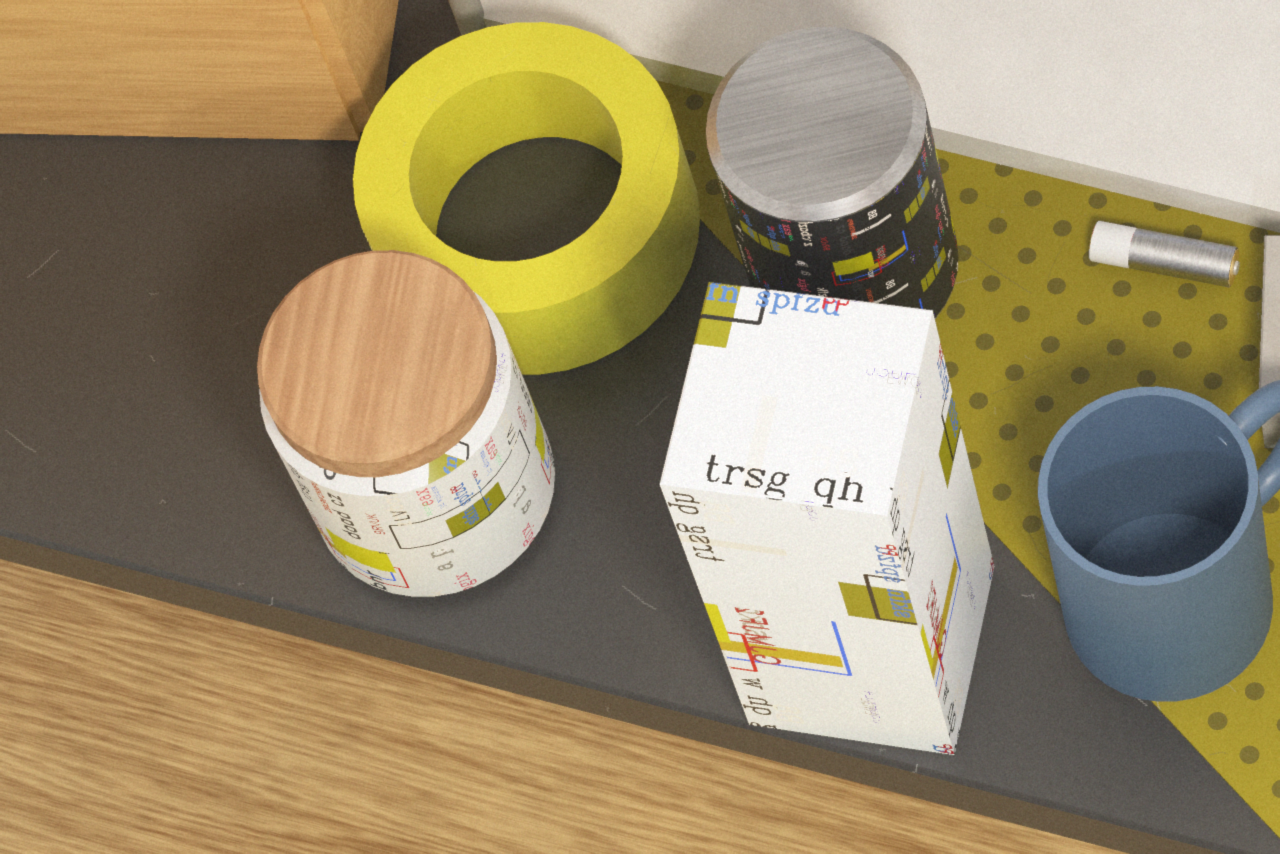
range the can @ (x=833, y=171) to the spot at (x=1197, y=422) ... 0.15 m
the box @ (x=831, y=515) z distance from camera ... 1.52 m
depth of the jar @ (x=405, y=423) ... 1.65 m
Euclidean the jar @ (x=405, y=423)–the box @ (x=831, y=515) ... 0.19 m
the can @ (x=833, y=171) depth (from camera) ... 1.66 m
camera proximity the spot at (x=509, y=807) vs the spot at (x=279, y=560) ... The spot at (x=279, y=560)
farther target (the spot at (x=2, y=698), the spot at (x=1197, y=422)) ... The spot at (x=2, y=698)
